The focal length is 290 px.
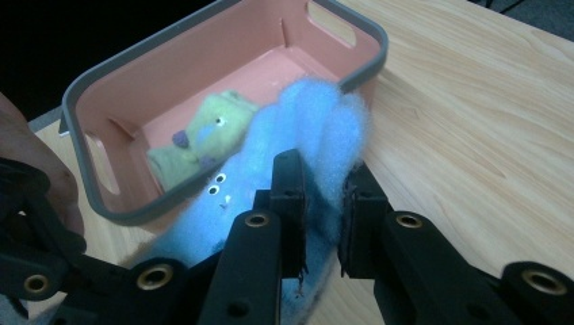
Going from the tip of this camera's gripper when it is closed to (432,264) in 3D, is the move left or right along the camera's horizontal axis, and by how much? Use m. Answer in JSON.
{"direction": "right", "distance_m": 0.019}

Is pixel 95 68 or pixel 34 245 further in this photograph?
pixel 95 68

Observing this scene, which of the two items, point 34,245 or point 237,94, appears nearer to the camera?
point 34,245

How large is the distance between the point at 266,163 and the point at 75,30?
1136mm

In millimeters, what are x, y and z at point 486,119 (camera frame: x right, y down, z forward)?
(196, -42, 284)

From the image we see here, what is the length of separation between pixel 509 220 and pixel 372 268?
22.1cm

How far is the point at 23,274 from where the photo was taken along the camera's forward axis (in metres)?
0.070

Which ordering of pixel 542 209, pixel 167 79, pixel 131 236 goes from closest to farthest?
pixel 542 209 → pixel 131 236 → pixel 167 79

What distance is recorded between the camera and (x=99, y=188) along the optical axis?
0.724 ft

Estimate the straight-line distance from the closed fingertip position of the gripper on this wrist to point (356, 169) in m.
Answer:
0.027

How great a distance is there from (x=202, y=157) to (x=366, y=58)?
179mm

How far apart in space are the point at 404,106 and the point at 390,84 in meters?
0.034

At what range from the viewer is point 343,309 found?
221mm

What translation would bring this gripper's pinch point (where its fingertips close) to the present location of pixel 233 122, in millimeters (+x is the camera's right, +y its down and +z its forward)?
(-57, -46, 160)

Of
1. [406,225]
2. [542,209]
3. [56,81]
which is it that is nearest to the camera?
[406,225]

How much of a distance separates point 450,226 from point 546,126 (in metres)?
0.141

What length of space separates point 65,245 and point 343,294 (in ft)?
0.650

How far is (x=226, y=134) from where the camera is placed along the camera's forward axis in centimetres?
26.7

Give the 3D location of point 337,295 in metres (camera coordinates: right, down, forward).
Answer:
(0.040, 0.103, 0.227)

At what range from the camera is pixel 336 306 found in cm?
22.3

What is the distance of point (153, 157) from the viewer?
266 millimetres

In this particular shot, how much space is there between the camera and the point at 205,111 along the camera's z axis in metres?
0.284

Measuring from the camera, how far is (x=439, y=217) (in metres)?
0.244

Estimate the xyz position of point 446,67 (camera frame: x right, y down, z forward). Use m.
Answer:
(0.180, -0.108, 0.328)

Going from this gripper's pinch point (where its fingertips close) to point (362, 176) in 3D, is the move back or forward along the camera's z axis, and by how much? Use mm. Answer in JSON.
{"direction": "back", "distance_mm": 28}

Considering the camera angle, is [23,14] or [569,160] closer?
[569,160]

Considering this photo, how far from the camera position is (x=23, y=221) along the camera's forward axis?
0.239 feet
